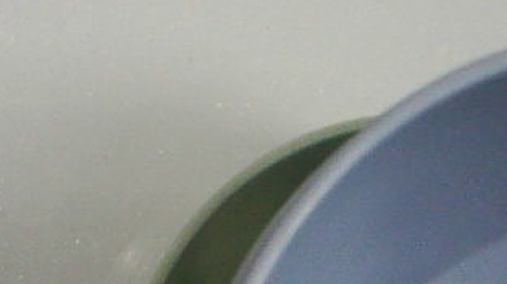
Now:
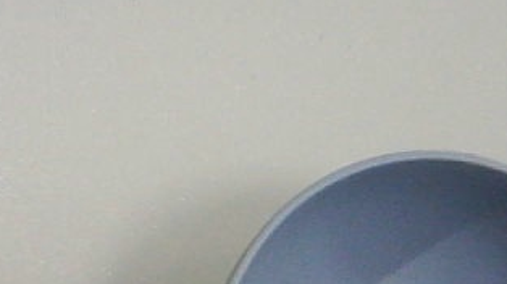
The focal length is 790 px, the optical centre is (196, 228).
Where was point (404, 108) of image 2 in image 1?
[403, 30]
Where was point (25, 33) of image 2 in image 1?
out of view
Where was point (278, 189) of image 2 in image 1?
[235, 122]
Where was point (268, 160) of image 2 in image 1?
[226, 82]
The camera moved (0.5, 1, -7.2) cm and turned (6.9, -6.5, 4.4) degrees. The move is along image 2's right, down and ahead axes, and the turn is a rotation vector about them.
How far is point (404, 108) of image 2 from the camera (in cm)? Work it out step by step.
Same point in image 1: (403, 30)
Lens distortion: small
With the camera's turn undone = (403, 30) rotated by (-6.9, 6.5, -4.4) degrees = (483, 105)
Shift in x = 483 − 404 = 79 px
Pixels from centre = 483 − 196 = 287 px
Depth = (focal length × move right − pixels from centre × move ahead) / shift = (790 × 0.5 − 287 × (-7.2)) / 79 = (395 − (-2066.4)) / 79 = 2461.4 / 79 = 31.2 cm
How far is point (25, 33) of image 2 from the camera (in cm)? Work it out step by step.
Same point in image 1: out of view, so can't triangulate
Depth ≈ 30.8 cm
